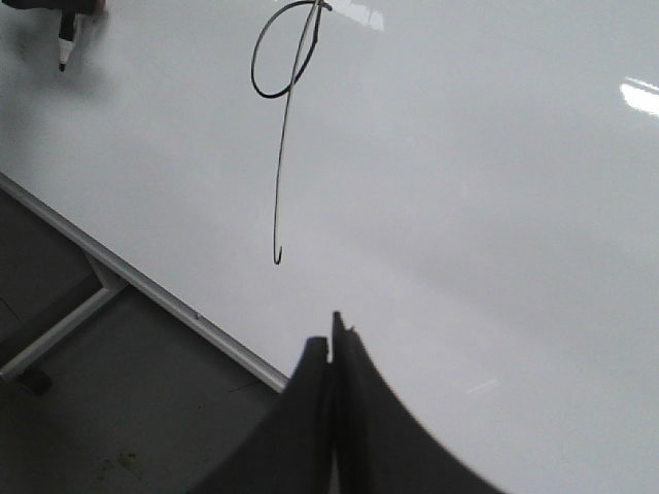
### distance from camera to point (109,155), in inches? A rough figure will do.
20

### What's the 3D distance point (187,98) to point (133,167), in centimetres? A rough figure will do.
10

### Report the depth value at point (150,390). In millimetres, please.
1091

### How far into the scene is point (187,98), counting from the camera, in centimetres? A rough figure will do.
44

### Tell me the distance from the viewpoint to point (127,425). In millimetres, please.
1055

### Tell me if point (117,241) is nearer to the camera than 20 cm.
No.

